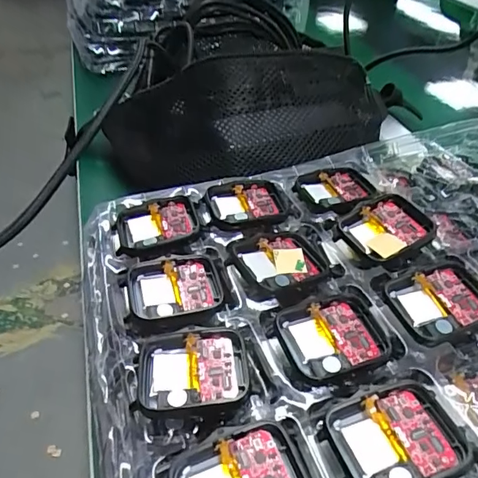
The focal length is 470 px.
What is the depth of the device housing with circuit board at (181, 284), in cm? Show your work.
Edge pixels: (128, 295), (220, 280)
True size ≈ 4.4 cm
Apparent size = √((220 − 128)² + (295 − 280)²) = 93 px
Distance from the camera = focal length × true size / apparent size = 470 × 4.4 / 93 = 22.2 cm
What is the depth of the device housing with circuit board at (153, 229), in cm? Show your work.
Edge pixels: (118, 234), (196, 215)
True size ≈ 4.4 cm
Apparent size = √((196 − 118)² + (234 − 215)²) = 80 px
Distance from the camera = focal length × true size / apparent size = 470 × 4.4 / 80 = 25.9 cm
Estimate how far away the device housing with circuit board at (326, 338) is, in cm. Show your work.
Edge pixels: (285, 350), (378, 323)
True size ≈ 4.2 cm
Apparent size = √((378 − 285)² + (350 − 323)²) = 97 px
Distance from the camera = focal length × true size / apparent size = 470 × 4.2 / 97 = 20.4 cm
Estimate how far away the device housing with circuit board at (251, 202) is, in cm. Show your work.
Edge pixels: (209, 210), (283, 199)
True size ≈ 4.3 cm
Apparent size = √((283 − 209)² + (210 − 199)²) = 75 px
Distance from the camera = focal length × true size / apparent size = 470 × 4.3 / 75 = 26.9 cm
